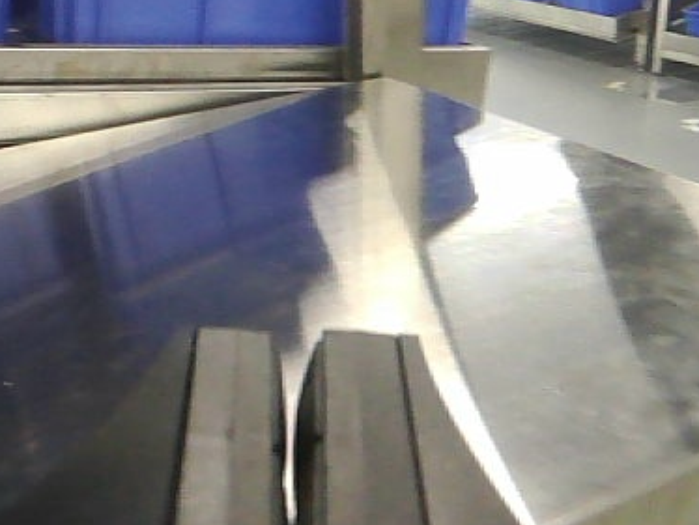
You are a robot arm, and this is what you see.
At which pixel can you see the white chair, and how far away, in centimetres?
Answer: not visible
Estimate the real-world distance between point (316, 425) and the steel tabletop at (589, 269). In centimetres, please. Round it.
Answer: 41 cm
